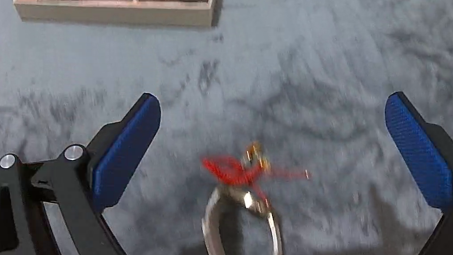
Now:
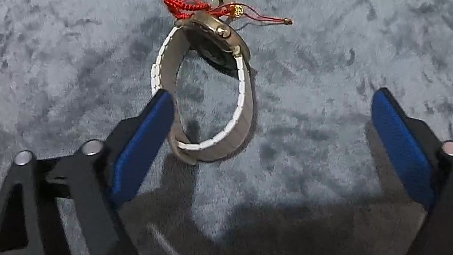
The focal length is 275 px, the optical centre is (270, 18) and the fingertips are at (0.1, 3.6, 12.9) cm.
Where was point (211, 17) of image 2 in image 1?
[246, 187]
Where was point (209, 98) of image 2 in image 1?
[247, 238]
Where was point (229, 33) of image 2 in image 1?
[262, 208]
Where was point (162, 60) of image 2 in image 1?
[209, 218]
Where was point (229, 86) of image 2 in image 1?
[262, 228]
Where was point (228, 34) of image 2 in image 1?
[264, 210]
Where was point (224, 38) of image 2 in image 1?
[259, 211]
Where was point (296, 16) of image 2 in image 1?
[314, 167]
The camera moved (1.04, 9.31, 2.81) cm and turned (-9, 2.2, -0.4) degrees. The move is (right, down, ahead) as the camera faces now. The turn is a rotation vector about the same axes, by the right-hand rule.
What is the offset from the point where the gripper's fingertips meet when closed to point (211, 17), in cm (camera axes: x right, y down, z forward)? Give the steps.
Match in image 1: (246, 187)
Lens distortion: too large to triangulate
Estimated depth ≈ 14.4 cm
Right of the camera = (x - centre x) × depth / focal length = (211 - 270) × 14.4 / 275 = -3.1 cm
Down from the camera = (y - centre y) × depth / focal length = (17 - 18) × 14.4 / 275 = -0.1 cm
Offset = (right, down, depth) - fingertips = (-3.1, -0.1, 14.4) - (0.1, 3.6, 12.9) = (-3.2, -3.7, 1.5) cm
Between the fingers? no
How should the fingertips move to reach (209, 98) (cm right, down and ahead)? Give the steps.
Match in image 1: (247, 238)
Lens distortion: too large to triangulate
Estimated depth ≈ 14.8 cm
Right of the camera ≈ -3.5 cm
Down from the camera ≈ 4.5 cm
Offset = (right, down, depth) - fingertips = (-3.5, 4.5, 14.8) - (0.1, 3.6, 12.9) = (-3.6, 0.9, 1.9) cm
Between the fingers? no
